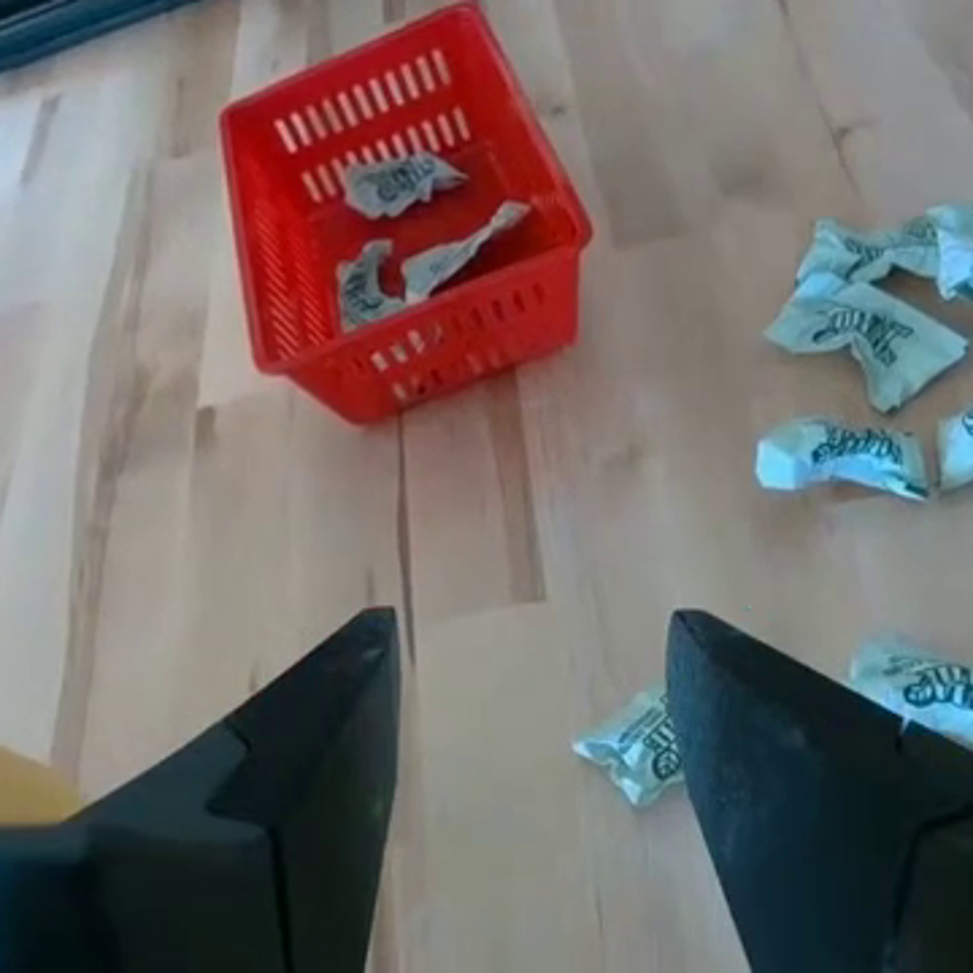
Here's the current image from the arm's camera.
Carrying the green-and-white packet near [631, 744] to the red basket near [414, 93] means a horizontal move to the left in the frame.
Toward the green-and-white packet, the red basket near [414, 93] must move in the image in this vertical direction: down.
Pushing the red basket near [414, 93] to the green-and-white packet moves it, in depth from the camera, closer
